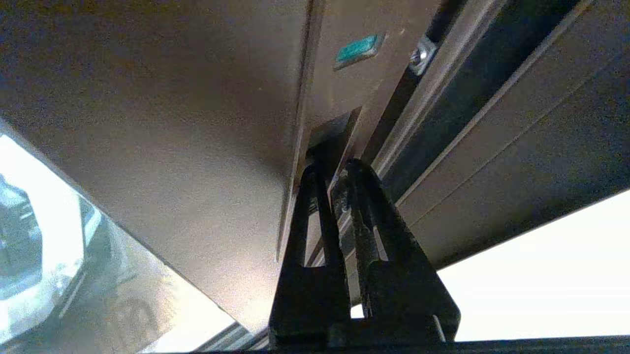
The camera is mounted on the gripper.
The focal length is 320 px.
depth reading for the spot at pixel 178,308: 0.96 metres
